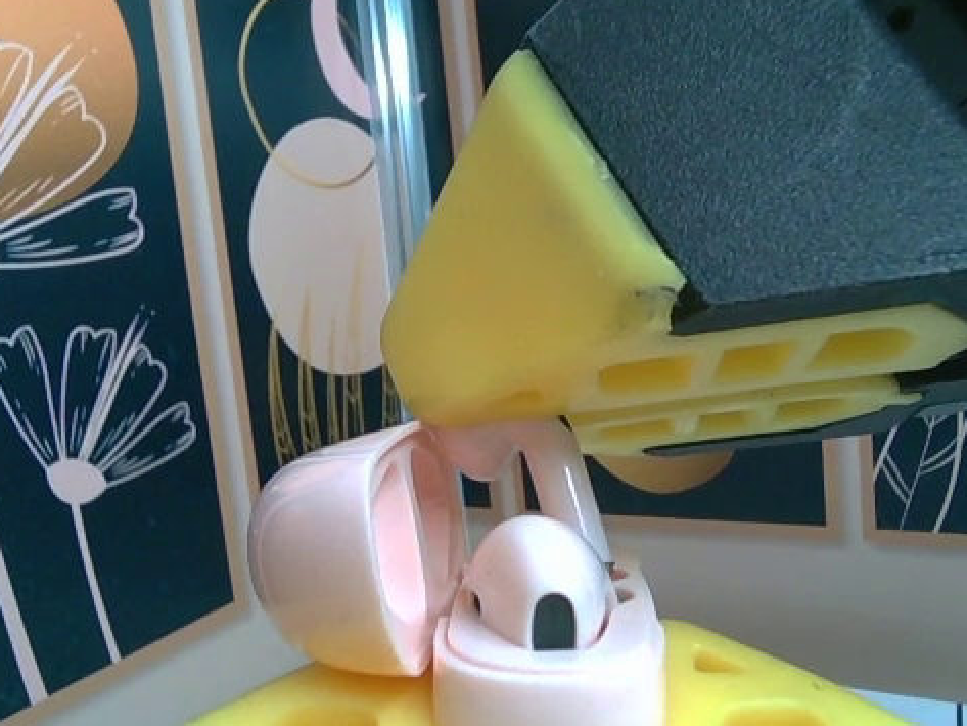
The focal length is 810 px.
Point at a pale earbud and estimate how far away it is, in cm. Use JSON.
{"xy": [536, 581], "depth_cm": 6.8}
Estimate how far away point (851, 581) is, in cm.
72.0
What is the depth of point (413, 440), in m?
0.085
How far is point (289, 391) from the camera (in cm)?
73.2
